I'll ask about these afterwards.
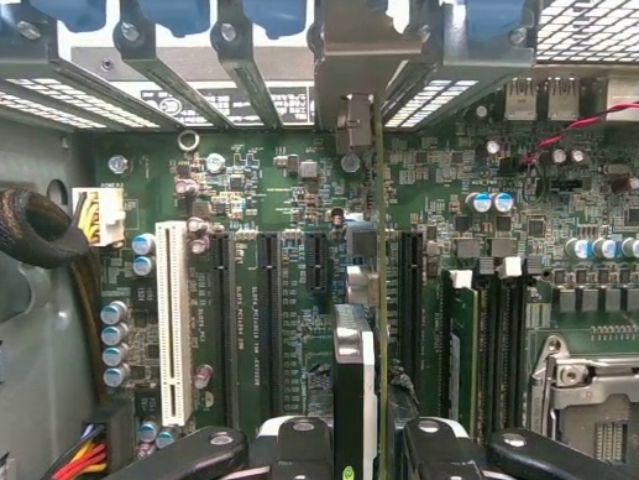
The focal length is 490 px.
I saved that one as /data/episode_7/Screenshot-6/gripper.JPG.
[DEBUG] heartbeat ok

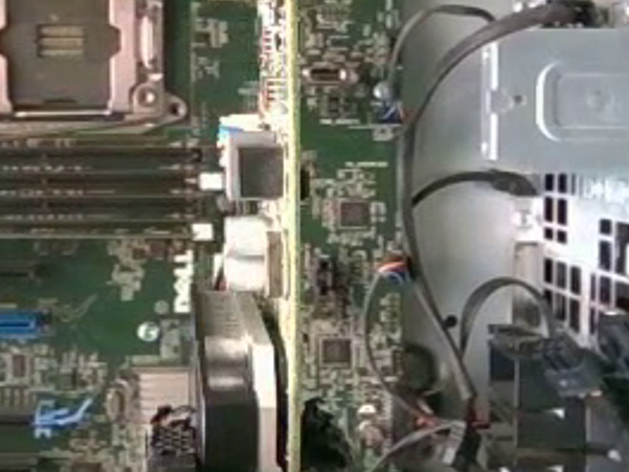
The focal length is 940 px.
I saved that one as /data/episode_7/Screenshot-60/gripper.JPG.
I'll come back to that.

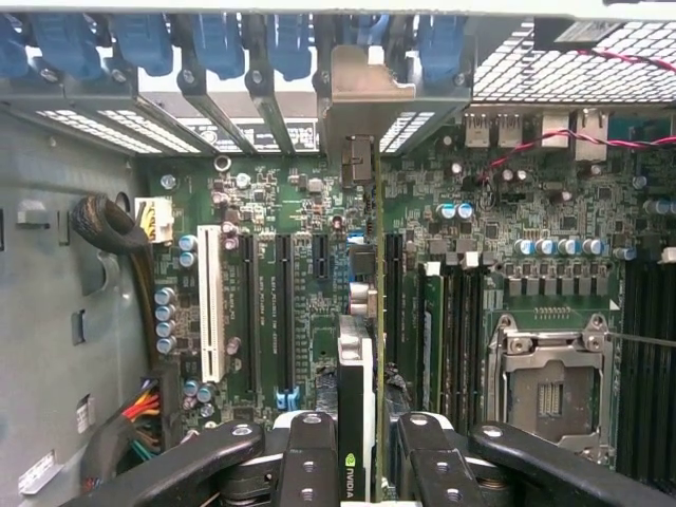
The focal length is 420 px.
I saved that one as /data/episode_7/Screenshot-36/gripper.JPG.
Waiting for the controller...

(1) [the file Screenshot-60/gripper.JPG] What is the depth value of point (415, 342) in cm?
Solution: about 41.9 cm
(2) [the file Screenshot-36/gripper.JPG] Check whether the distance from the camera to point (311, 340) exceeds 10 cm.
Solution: yes
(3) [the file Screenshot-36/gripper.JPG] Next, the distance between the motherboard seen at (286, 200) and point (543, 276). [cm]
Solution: about 15.5 cm
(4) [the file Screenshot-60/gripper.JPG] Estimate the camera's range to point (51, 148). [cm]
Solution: about 37.4 cm
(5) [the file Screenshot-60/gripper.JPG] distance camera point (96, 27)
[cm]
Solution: about 37.2 cm
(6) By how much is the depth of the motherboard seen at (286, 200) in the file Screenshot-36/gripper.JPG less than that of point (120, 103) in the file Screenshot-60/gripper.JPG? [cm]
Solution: 13.9 cm
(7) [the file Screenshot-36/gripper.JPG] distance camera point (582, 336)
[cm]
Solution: about 24.2 cm
